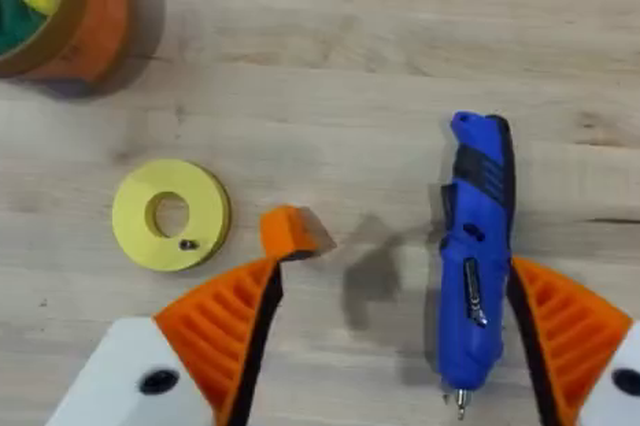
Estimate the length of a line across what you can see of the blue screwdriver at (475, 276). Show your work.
Physical size ≈ 20.3 cm
Endpoints: (472, 392), (480, 116)
Apparent size = sqrt((480 - 472)^2 + (392 - 116)^2) = 276 px
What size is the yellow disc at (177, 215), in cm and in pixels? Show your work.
Physical size ≈ 9.3 cm
Endpoints: (113, 215), (229, 215)
Apparent size = 229 - 113 = 116 px
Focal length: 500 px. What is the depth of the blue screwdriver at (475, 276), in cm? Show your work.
Depth = focal length * physical size / apparent size = 500 * 20.3 / 276 = 36.8 cm
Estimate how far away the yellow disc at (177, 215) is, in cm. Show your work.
Depth = focal length * physical size / apparent size = 500 * 9.3 / 116 = 40.1 cm
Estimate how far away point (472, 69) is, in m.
0.403
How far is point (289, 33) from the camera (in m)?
0.408
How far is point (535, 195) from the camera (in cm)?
40.0
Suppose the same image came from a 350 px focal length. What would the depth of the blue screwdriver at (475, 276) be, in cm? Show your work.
Depth = focal length * physical size / apparent size = 350 * 20.3 / 276 = 25.7 cm
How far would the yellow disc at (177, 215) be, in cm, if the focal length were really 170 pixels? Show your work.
Depth = focal length * physical size / apparent size = 170 * 9.3 / 116 = 13.6 cm
